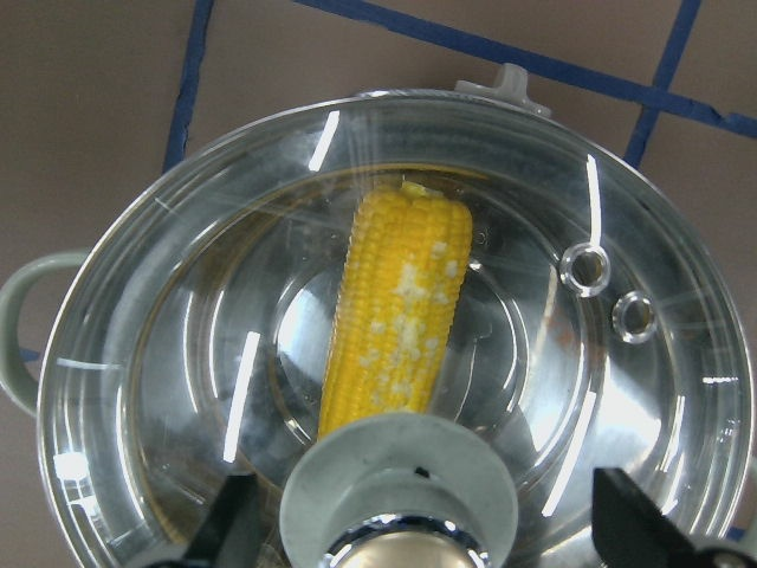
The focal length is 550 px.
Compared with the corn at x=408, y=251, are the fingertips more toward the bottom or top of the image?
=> bottom
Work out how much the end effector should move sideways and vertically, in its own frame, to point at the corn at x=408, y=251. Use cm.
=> left by 0.1 cm, up by 6.4 cm
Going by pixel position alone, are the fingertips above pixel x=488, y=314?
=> no
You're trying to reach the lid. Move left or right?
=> right
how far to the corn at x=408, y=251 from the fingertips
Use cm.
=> about 9.0 cm
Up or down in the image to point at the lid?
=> up
